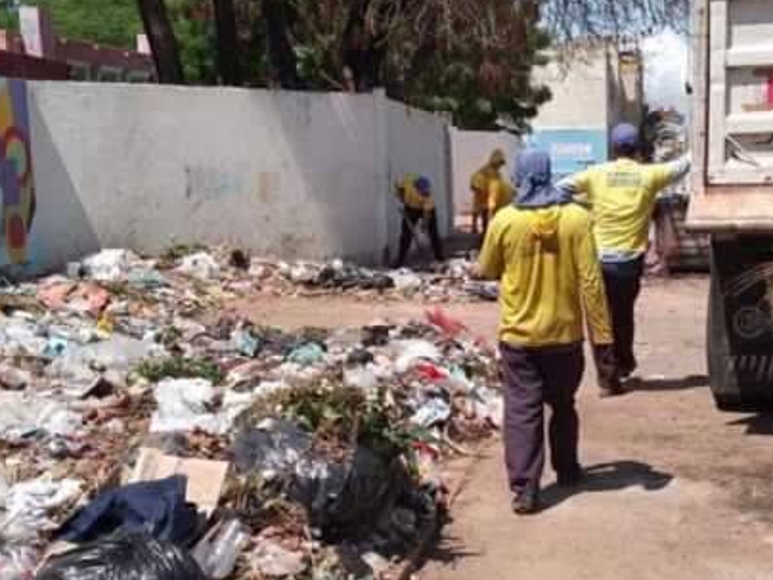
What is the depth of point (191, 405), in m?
6.305
